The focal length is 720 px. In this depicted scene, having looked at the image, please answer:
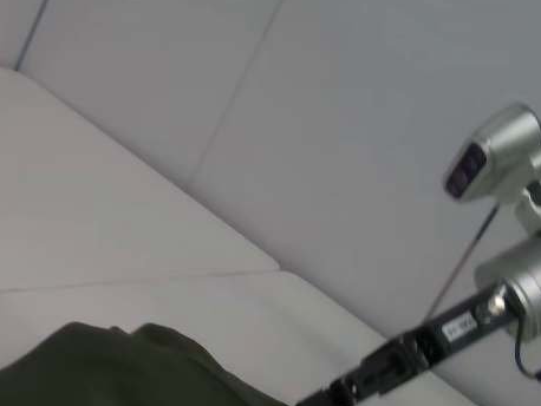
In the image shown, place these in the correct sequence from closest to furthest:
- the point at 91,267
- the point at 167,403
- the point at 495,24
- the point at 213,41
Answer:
the point at 167,403 → the point at 91,267 → the point at 495,24 → the point at 213,41

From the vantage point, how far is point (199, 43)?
0.998 m

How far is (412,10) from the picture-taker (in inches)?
33.77

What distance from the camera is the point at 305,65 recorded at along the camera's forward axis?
0.924m

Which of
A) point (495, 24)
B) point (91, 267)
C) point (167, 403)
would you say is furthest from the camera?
point (495, 24)

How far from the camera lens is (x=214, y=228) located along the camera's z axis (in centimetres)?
93.1

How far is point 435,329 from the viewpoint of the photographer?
512 mm

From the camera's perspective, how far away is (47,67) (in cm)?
112.2

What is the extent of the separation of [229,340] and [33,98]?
57.6cm

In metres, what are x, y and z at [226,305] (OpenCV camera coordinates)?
(-0.044, 0.101, 0.714)

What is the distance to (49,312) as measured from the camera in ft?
1.717

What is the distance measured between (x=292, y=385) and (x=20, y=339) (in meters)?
0.249

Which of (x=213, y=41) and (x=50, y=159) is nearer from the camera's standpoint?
(x=50, y=159)

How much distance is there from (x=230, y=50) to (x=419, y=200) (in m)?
0.328

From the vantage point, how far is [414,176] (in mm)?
864

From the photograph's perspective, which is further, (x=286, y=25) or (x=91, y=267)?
(x=286, y=25)

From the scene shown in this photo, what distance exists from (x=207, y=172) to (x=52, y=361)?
0.555 metres

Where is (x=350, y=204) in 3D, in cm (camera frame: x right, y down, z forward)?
(9.9, 0.2, 90.2)

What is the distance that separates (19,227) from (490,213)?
508 mm

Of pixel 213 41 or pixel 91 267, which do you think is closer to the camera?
pixel 91 267

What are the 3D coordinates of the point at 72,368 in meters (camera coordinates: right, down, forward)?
(-0.130, 0.109, 0.472)

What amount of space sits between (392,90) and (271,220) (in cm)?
23.1

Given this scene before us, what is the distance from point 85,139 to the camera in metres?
0.990
